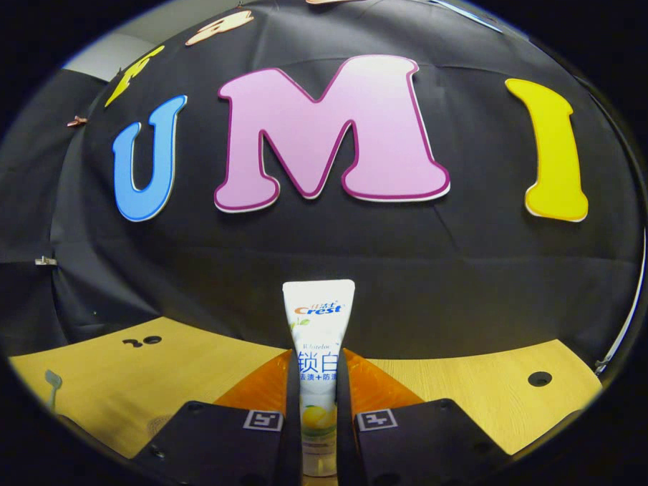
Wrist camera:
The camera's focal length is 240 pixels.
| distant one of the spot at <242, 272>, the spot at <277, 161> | spot at <242, 272> |
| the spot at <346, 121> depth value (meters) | 0.30 |
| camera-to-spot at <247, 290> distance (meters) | 0.42 |
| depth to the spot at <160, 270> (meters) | 0.47 |
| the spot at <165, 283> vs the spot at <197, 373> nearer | spot at <197, 373> |
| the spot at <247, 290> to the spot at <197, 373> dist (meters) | 0.22 |
